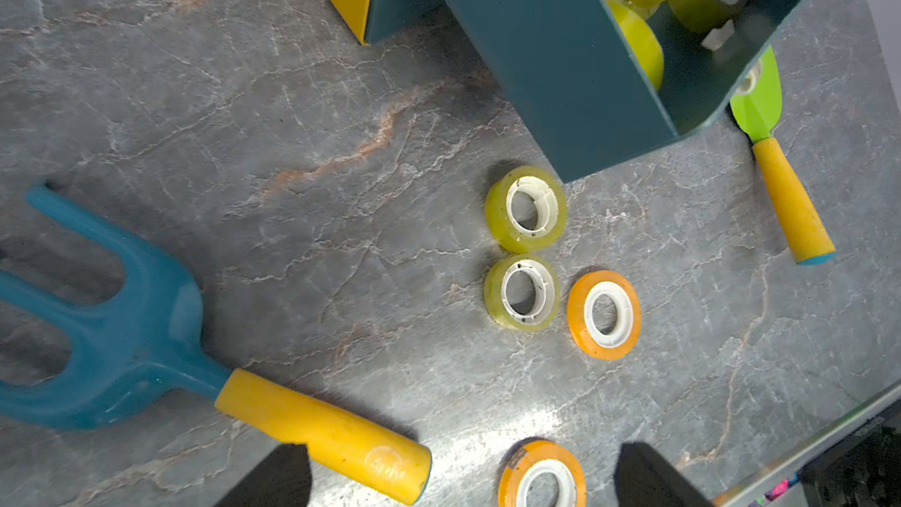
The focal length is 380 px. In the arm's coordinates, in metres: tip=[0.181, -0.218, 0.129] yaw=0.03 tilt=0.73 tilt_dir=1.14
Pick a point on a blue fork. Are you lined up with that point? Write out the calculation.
Blue fork: at (81, 336)
Spot straight below the gripper: (374, 387)
Error right in the picture ~ -0.117 m
Error up in the picture ~ 0.029 m
Picture right, in the arm's axes = (cos(yaw), sin(yaw)) = (cos(0.03), sin(0.03)) = (1.000, 0.030)
Picture up, in the arm's axes = (-sin(yaw), cos(yaw)) = (-0.030, 1.000)
Move = error right * picture right + error up * picture up = -0.117 * (1.000, 0.030) + 0.029 * (-0.030, 1.000) = (-0.118, 0.025) m
Goal = tip + move = (0.181, -0.218) + (-0.118, 0.025) = (0.063, -0.193) m
Distance to move = sqrt((-0.118)**2 + 0.025**2) = 0.121 m
Lined up (within 0.02 m)? 0.121 >= 0.02, so no
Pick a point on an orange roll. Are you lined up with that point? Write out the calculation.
Orange roll: at (603, 313)
Spot straight below the gripper: (374, 387)
Error right in the picture ~ 0.150 m
Error up in the picture ~ 0.036 m
Picture right, in the arm's axes = (cos(yaw), sin(yaw)) = (cos(0.03), sin(0.03)) = (1.000, 0.030)
Picture up, in the arm's axes = (-sin(yaw), cos(yaw)) = (-0.030, 1.000)
Move = error right * picture right + error up * picture up = 0.150 * (1.000, 0.030) + 0.036 * (-0.030, 1.000) = (0.149, 0.040) m
Goal = tip + move = (0.181, -0.218) + (0.149, 0.040) = (0.330, -0.178) m
Distance to move = sqrt(0.149**2 + 0.040**2) = 0.154 m
Lined up (within 0.02 m)? 0.154 >= 0.02, so no
